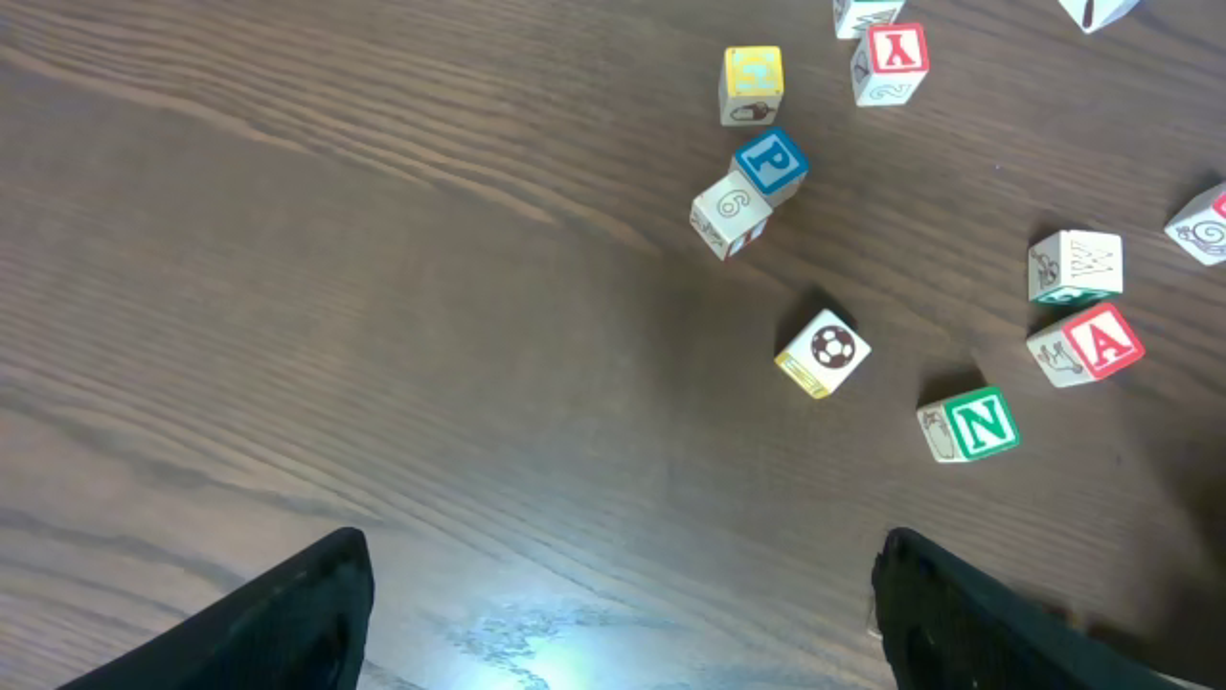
Is the blue-lettered cube at (772, 161) more than 2 cm wide? Yes
Which way, up or down in the image, would the shell-sided cube at (828, 351) have to slide to end up at the blue-lettered cube at (772, 161)? Up
Is the width of the shell-sided cube at (828, 351) larger than 6 cm? No
